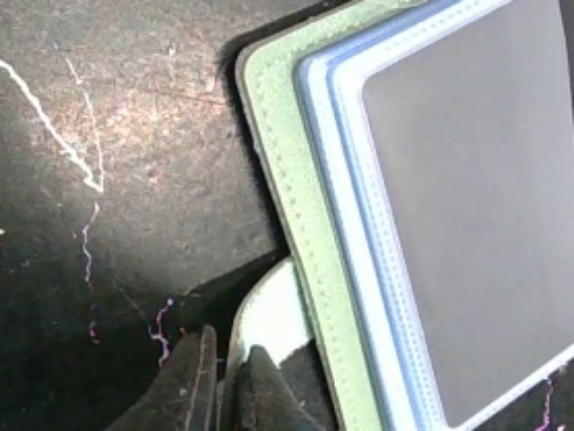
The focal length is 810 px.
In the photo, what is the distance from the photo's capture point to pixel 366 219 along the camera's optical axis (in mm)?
157

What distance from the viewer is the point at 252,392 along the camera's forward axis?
0.12 metres

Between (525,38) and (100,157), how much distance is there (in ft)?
0.28

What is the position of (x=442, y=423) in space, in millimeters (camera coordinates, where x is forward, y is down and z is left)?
(180, 46, -34)

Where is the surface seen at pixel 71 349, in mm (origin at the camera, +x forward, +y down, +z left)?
(144, 24, 39)

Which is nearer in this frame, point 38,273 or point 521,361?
point 38,273

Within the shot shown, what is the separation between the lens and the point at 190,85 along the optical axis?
141mm

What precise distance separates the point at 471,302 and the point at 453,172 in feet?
0.10

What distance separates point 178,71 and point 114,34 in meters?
0.01

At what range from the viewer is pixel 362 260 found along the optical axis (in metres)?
0.16

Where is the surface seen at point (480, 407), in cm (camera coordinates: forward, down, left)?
(18.5, 4.4, -4.4)

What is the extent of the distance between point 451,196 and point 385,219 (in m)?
0.02

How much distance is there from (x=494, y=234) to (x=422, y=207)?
22mm

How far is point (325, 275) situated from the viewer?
160 mm

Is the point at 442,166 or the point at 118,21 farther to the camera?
the point at 442,166

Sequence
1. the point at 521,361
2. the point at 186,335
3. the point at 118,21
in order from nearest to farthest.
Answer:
the point at 118,21 < the point at 186,335 < the point at 521,361

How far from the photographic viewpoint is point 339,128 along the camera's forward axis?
0.486 feet

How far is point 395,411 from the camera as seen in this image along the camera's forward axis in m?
0.17

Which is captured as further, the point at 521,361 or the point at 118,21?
the point at 521,361

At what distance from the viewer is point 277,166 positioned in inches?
5.87

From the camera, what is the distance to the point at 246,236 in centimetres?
15.5

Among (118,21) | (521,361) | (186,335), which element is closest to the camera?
(118,21)
